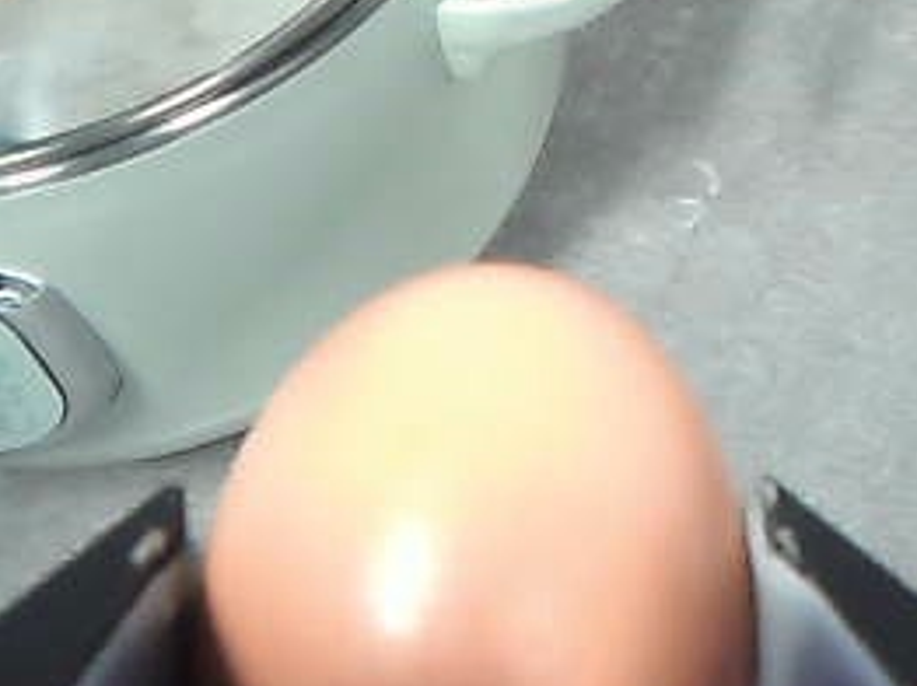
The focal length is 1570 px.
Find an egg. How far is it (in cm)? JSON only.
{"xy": [477, 663], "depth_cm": 10.2}
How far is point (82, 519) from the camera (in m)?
0.396
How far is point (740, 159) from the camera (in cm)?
43.6
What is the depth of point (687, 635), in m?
0.108
